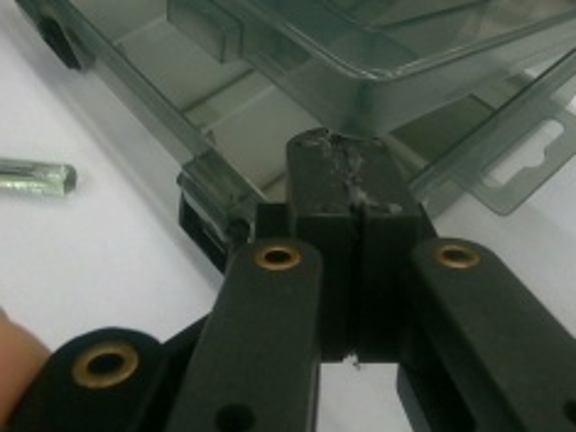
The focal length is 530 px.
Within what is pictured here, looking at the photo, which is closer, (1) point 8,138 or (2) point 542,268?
(2) point 542,268

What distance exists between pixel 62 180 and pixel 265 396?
15.1 centimetres

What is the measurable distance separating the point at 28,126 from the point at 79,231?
57 millimetres

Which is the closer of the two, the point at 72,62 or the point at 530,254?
the point at 530,254

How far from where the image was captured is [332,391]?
0.144 m

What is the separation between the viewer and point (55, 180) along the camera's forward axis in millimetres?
180

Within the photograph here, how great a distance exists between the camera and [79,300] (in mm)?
163

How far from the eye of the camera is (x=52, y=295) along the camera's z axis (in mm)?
164

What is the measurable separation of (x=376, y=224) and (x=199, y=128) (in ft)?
0.245

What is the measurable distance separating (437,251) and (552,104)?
9.7cm

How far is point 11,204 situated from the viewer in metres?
0.183

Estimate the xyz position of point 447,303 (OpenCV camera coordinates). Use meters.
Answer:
(0.019, 0.010, 0.065)

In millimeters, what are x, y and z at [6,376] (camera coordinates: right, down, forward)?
(-28, 16, 54)

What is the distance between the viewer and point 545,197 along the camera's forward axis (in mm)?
173

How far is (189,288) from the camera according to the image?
16.3 centimetres

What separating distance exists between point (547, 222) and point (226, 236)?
10.2 centimetres

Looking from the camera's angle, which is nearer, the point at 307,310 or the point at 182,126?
the point at 307,310

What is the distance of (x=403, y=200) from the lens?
8.2cm

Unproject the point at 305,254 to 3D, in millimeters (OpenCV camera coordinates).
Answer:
(2, 5, 75)

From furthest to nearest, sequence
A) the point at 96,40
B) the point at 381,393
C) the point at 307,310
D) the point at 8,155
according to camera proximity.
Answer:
the point at 8,155, the point at 96,40, the point at 381,393, the point at 307,310

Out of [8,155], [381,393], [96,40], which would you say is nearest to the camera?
[381,393]

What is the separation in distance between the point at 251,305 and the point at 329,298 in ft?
0.070

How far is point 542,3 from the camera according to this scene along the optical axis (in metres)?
0.158
